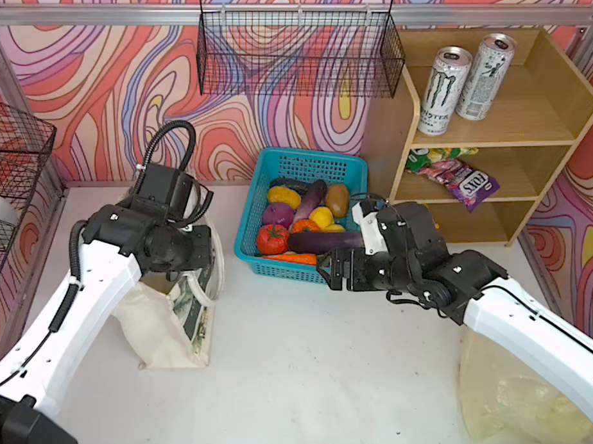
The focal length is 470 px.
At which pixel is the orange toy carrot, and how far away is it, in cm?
(291, 257), 100.2 cm
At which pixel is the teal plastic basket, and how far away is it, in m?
(350, 170), 1.172 m
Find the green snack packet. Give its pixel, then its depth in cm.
(418, 159), 97.2 cm
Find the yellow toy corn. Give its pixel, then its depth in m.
(278, 194), 1.157 m
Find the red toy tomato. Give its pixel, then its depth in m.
(272, 239), 1.048 m
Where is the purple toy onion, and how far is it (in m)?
(277, 213), 1.089 m
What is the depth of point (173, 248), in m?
0.64
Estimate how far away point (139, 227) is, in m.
0.53
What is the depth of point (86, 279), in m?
0.49
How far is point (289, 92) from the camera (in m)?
1.10
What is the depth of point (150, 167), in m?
0.61
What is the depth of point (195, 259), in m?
0.71
